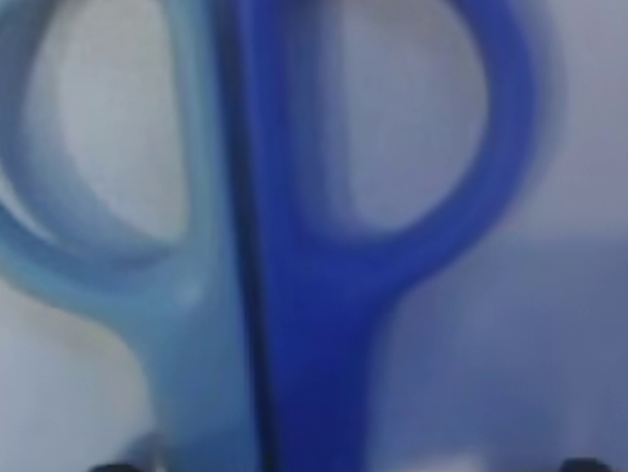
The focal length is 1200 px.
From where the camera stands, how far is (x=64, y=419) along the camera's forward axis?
0.120 metres

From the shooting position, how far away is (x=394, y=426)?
12.1cm

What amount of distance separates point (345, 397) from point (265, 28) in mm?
35

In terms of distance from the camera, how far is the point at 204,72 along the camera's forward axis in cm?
10.4

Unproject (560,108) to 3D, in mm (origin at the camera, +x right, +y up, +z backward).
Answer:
(23, 12, -109)

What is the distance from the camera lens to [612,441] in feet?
0.398

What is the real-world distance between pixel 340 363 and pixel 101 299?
0.023 metres

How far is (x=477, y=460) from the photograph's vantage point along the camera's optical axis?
122mm

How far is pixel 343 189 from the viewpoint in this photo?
0.111m

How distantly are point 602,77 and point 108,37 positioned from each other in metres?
0.044

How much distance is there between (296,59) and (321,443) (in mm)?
36

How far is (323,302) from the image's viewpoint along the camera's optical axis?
110mm

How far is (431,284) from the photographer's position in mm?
116

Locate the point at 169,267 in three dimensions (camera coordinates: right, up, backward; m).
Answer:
(-0.013, -0.003, -0.110)

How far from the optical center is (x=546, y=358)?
11.8cm

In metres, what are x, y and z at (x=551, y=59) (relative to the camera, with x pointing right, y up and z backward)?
(0.021, 0.016, -0.108)

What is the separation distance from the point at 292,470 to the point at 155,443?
0.050 feet

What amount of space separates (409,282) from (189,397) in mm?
23
